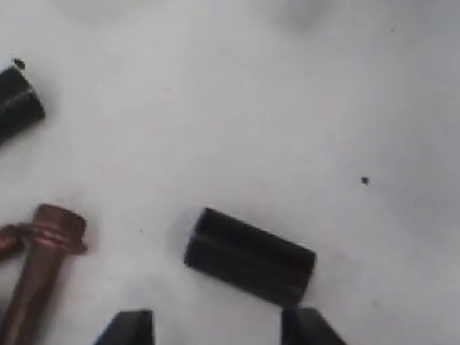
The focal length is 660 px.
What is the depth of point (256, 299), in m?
0.188
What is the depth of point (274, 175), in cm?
20.2
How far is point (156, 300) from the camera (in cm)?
18.6
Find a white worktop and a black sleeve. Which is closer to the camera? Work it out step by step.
White worktop: at (447, 88), depth ≈ 21.9 cm
Black sleeve: at (250, 257), depth ≈ 17.8 cm
Compare the depths: 17.8 < 21.9
Closer to the camera: black sleeve
